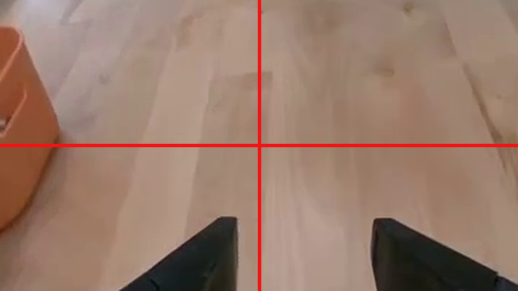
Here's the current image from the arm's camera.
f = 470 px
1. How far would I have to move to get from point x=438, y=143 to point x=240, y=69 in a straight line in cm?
16.8
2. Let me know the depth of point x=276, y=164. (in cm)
29.8
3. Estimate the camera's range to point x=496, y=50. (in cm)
33.3
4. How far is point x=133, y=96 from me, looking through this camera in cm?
38.1
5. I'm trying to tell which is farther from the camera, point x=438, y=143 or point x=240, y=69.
point x=240, y=69
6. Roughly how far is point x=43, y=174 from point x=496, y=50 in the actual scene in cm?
33.9
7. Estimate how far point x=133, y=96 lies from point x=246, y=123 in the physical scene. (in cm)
10.8
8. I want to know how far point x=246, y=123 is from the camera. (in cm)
33.1
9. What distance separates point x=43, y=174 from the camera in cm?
33.6
